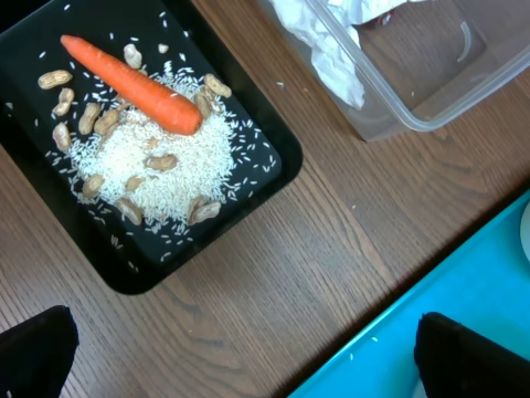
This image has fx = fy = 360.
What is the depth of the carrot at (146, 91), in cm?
30.6
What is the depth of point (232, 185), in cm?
31.8
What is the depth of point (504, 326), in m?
0.328
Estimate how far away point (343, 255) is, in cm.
32.6
